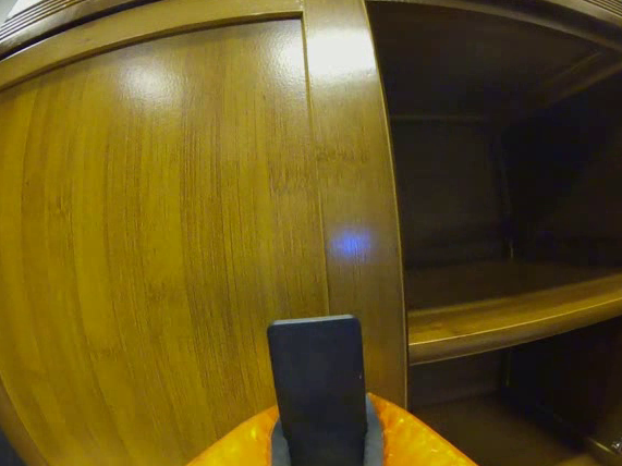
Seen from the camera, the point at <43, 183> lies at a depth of 14.4 cm.
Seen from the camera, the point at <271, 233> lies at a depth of 14.7 cm.
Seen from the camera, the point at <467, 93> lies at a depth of 35.6 cm.
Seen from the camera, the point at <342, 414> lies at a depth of 10.0 cm.
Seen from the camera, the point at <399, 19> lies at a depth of 19.2 cm.
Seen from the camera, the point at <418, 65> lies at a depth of 28.1 cm.
